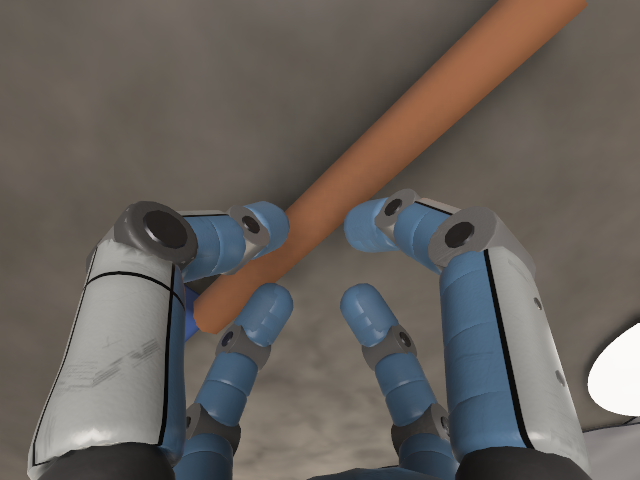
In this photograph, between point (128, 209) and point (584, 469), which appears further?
point (128, 209)

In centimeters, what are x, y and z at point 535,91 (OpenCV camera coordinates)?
(7.7, -5.3, 13.2)

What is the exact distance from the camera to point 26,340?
0.201 m

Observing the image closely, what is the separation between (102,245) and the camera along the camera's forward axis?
64 millimetres

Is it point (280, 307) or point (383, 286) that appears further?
point (383, 286)

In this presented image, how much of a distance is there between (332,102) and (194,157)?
0.189ft

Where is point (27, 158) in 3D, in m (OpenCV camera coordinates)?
(-0.115, -0.032, 0.146)

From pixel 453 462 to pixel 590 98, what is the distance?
0.131m

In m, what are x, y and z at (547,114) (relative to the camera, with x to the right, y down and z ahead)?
(0.084, -0.046, 0.136)

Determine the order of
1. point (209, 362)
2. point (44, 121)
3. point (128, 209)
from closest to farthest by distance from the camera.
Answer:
point (128, 209) → point (44, 121) → point (209, 362)

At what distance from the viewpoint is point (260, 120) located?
13.8cm

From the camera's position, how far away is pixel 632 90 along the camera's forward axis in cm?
13.2

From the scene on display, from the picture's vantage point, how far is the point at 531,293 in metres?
0.059

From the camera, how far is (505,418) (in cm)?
4.4

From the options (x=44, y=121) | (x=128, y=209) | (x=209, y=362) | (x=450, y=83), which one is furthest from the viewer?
(x=209, y=362)

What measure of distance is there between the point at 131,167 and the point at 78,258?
0.190 feet

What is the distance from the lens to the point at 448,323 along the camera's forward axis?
6.0 cm

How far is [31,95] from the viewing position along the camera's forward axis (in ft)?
0.436

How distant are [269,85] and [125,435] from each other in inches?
4.63

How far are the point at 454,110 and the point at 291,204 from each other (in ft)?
0.237

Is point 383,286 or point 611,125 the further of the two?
point 383,286

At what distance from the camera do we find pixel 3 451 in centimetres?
26.3

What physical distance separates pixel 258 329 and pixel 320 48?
0.096m
